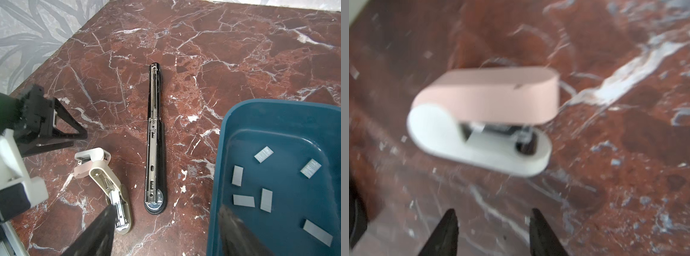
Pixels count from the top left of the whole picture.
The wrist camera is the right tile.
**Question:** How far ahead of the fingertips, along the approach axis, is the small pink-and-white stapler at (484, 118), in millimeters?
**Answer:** Looks like 11 millimeters.

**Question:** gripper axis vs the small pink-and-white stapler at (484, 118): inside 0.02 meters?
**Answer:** no

